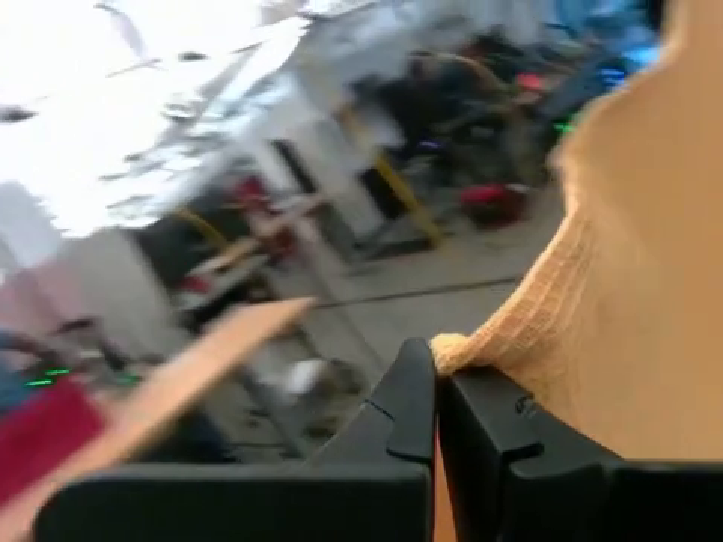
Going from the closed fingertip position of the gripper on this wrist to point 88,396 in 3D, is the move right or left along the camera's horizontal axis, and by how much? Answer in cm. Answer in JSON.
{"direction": "left", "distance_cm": 105.4}

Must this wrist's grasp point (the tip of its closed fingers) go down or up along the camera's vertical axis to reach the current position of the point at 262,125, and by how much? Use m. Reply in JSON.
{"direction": "up", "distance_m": 1.212}

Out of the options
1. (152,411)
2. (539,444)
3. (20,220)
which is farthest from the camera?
(20,220)

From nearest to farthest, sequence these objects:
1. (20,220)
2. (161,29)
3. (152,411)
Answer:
(152,411) → (20,220) → (161,29)

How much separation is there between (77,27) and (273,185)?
5.486 feet

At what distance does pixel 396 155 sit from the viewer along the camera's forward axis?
14.727 ft

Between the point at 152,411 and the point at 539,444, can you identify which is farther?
the point at 152,411

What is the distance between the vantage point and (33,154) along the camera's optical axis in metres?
3.18

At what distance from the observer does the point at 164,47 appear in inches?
149.34

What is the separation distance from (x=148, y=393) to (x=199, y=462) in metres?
0.44

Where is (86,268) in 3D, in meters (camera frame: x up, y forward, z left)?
(0.012, 2.908, 1.568)

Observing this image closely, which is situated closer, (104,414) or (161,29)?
(104,414)

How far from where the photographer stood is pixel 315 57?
428.1 centimetres

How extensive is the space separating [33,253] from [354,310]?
2.20 meters

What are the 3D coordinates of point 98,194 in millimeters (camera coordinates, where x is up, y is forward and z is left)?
(499, 3326, 1715)

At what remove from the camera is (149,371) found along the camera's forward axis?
101.72 inches

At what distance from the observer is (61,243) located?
9.604 ft

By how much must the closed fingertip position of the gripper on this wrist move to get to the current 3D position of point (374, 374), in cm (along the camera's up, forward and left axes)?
(-60.2, 283.6, -6.4)

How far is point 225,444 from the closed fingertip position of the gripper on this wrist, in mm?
2466

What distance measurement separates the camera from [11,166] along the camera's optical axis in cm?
309.4

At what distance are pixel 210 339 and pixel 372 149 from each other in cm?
272.3

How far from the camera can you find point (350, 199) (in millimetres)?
4377

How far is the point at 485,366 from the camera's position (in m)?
0.09

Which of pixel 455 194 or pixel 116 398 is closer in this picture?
pixel 116 398

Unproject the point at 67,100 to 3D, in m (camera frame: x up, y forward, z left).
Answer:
(1.131, 3.366, 1.938)

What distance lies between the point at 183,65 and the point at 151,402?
9.441 feet

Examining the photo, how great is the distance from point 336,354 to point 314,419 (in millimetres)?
653
